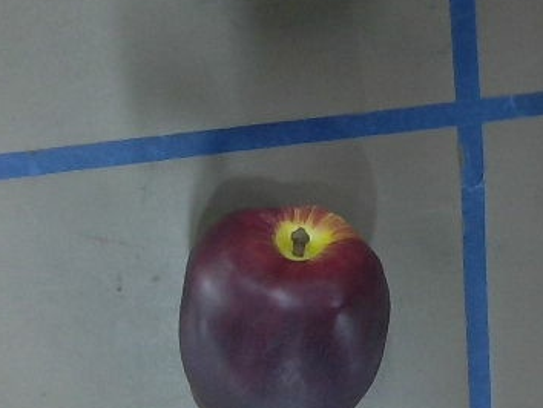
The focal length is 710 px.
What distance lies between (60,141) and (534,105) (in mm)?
180

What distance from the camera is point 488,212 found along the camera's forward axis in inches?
11.14

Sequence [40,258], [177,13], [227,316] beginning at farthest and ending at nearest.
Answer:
[40,258] > [177,13] > [227,316]

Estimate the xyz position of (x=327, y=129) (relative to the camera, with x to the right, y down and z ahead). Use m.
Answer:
(0.021, -0.028, 0.268)

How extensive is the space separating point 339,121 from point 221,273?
76 millimetres

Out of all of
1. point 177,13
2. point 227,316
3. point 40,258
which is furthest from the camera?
point 40,258

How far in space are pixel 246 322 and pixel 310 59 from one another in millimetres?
99

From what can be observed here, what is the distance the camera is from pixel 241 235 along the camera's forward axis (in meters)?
0.246

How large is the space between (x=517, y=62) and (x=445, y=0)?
0.123 feet

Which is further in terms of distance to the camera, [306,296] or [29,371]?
[29,371]

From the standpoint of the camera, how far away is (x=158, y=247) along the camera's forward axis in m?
0.278

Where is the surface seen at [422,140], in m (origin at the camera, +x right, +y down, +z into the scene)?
(0.059, -0.025, 0.272)

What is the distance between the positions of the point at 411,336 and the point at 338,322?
0.258 feet

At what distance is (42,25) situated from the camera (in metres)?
0.249

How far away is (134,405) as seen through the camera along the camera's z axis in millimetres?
299

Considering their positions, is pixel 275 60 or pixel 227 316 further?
pixel 275 60

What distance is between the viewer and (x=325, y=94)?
10.37 inches

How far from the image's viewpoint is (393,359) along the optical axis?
0.988 feet

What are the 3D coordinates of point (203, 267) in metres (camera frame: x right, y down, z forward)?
(-0.023, 0.021, 0.241)

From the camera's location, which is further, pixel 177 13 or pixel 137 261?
pixel 137 261

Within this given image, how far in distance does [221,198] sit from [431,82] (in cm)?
9.2

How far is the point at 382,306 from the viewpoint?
0.820ft

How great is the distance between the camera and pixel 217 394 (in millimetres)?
236
